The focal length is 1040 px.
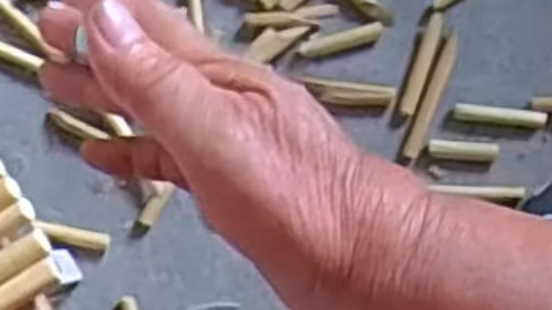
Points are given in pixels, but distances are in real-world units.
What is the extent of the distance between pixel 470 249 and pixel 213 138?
7.5 centimetres

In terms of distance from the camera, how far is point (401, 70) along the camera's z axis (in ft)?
1.82

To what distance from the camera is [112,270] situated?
55.8 cm

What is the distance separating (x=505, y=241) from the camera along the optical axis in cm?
27.5

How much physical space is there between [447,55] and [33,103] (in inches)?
8.84

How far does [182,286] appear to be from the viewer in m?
0.56

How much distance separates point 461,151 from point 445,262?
27.3 centimetres

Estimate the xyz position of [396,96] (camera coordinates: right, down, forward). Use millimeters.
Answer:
(65, -31, 556)

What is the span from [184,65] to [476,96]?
0.29 m

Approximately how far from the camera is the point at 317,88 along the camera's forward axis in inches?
21.95

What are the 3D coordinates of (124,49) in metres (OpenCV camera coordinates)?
(-0.042, -0.029, 0.293)

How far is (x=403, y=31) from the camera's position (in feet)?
1.83

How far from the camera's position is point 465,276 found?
0.895 ft

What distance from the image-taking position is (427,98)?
1.809ft

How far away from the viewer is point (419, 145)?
54.9 cm

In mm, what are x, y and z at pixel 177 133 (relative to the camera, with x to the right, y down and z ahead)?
(-27, -6, 284)

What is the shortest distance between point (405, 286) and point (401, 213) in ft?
0.07
